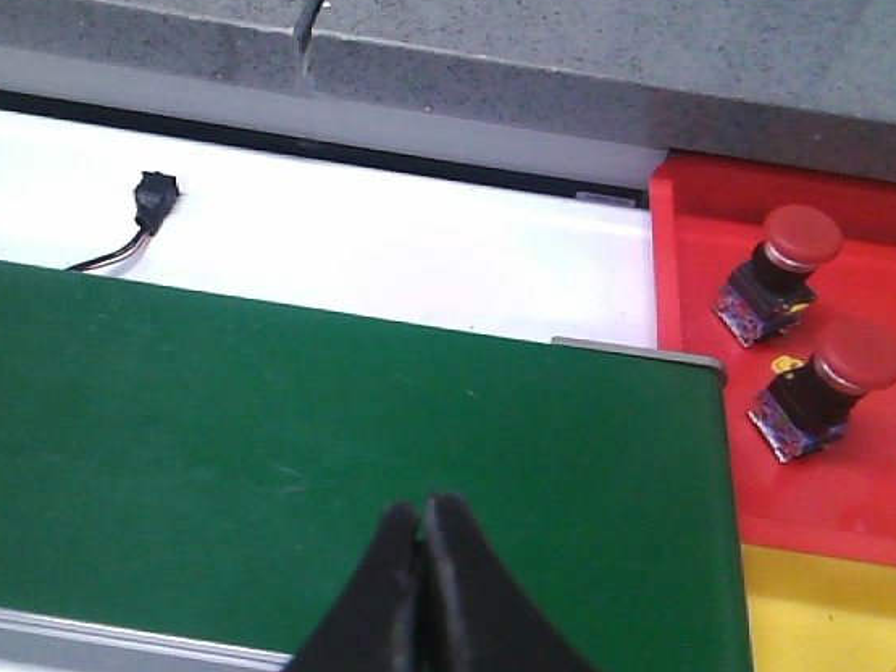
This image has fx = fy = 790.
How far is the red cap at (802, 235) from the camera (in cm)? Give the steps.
Actual span ≈ 3.6 cm
Edge pixels: (776, 209), (828, 261)
Apparent span = √((828 − 776)² + (261 − 209)²) = 74 px
Distance = focal length × actual span / apparent span = 790 × 3.6 / 74 = 38.4 cm
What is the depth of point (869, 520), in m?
0.385
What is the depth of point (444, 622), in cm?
8.2
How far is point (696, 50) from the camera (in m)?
0.453
